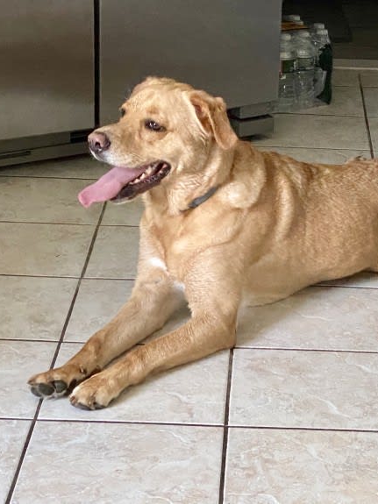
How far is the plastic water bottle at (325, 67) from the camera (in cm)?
432.8
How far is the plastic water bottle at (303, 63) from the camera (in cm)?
429.3
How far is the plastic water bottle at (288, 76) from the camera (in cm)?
427.3
